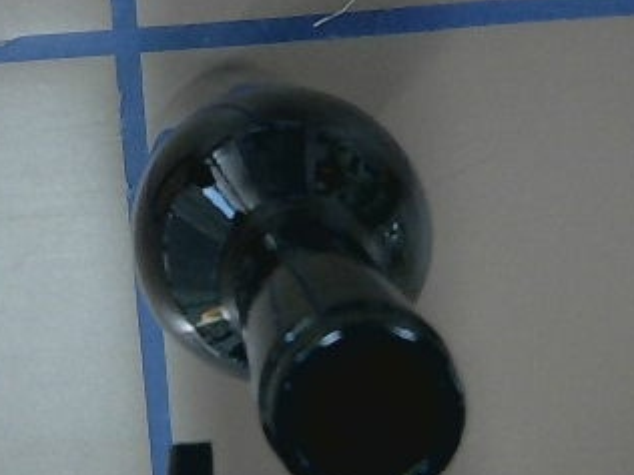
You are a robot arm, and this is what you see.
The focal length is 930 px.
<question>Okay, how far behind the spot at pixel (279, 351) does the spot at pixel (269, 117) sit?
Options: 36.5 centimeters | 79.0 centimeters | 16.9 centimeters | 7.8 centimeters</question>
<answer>7.8 centimeters</answer>
